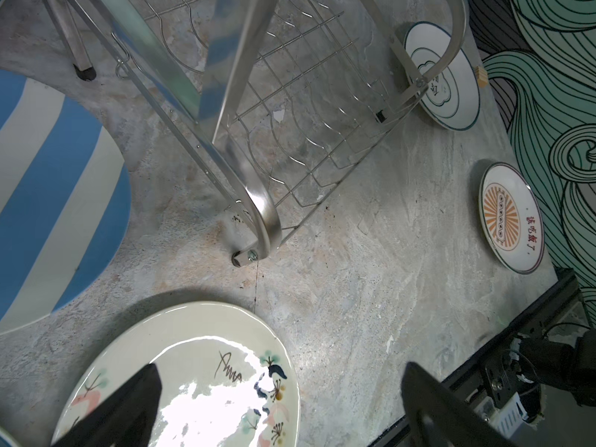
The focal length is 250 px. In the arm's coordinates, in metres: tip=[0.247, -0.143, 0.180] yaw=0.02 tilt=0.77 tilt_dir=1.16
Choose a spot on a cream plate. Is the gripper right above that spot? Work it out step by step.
Cream plate: at (191, 348)
Where the gripper would land: (215, 323)
Offset right in the picture ≈ -0.019 m
Offset up in the picture ≈ -0.022 m
Picture right, in the arm's axes = (cos(yaw), sin(yaw)) = (cos(0.02), sin(0.02)) = (1.000, 0.020)
Picture up, in the arm's axes = (-sin(yaw), cos(yaw)) = (-0.020, 1.000)
Move = offset right × picture right + offset up × picture up = -0.019 × (1.000, 0.020) + (-0.022) × (-0.020, 1.000) = (-0.019, -0.022) m
New position = tip + move = (0.247, -0.143) + (-0.019, -0.022) = (0.228, -0.165) m
Length of the move = √((-0.019)² + (-0.022)²) = 0.029 m
Lined up (within 0.02 m)? 0.029 ≥ 0.02, so no
